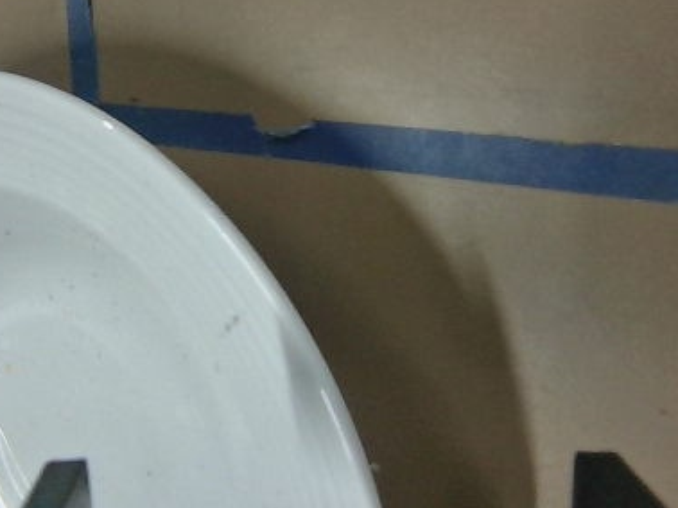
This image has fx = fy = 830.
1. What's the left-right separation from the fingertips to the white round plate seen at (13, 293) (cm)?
Left by 8.6 centimetres.
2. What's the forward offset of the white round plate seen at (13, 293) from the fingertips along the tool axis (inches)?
3.5 inches.
